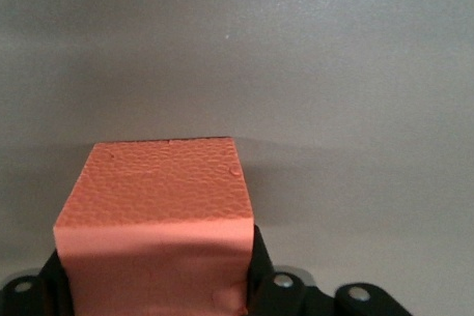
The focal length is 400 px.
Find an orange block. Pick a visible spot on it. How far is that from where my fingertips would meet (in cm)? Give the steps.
Where the fingertips would meet: at (164, 247), depth ≈ 16.4 cm
Orange block: at (152, 229), depth ≈ 11.8 cm
Ahead = object depth − fingertip depth = 11.8 − 16.4 = -4.6 cm
Right of the fingertips ≈ -0.1 cm
Down from the fingertips ≈ -2.2 cm
Distance = √(ahead² + right² + down²) = √((-4.6)² + (-0.1)² + (-2.2)²) = 5.1 cm
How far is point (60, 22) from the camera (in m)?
0.155
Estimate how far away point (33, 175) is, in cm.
17.7
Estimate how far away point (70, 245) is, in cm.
12.0
